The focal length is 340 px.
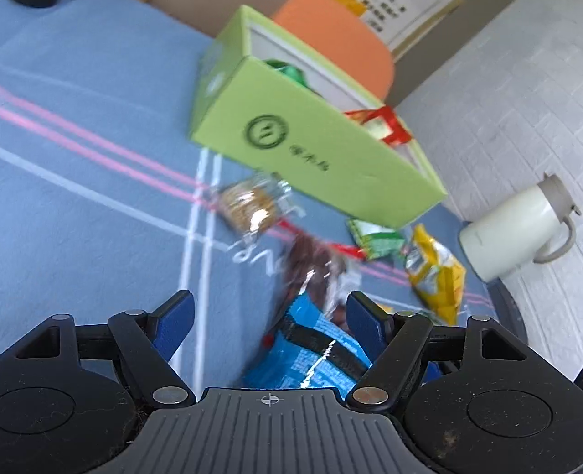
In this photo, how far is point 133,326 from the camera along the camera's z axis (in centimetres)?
9.0

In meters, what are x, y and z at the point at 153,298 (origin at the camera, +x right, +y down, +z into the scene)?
(-0.075, 0.034, 0.175)

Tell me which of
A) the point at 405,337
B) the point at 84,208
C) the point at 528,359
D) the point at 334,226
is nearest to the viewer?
the point at 528,359

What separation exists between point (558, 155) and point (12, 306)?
96.0cm

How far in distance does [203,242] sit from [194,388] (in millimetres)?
97

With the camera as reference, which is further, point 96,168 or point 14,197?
point 96,168

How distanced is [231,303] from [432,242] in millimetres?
272

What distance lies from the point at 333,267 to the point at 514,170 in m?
0.745

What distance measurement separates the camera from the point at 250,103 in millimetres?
247

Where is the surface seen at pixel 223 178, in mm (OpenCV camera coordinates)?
(-55, -47, 270)

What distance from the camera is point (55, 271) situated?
14.1 cm

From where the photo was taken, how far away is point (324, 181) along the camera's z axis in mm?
329

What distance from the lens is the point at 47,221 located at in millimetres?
150

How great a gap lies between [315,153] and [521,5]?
1.165 metres

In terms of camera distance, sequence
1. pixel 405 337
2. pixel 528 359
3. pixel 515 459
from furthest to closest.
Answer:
pixel 405 337
pixel 528 359
pixel 515 459

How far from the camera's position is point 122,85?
244 mm

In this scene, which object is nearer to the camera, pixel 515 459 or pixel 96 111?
pixel 515 459

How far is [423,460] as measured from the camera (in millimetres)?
45

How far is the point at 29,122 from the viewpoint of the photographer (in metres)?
0.165

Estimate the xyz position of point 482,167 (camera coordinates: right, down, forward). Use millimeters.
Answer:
(520, -182, 809)

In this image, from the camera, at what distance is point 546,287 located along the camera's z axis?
0.580 meters

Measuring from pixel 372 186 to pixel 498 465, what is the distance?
321 millimetres
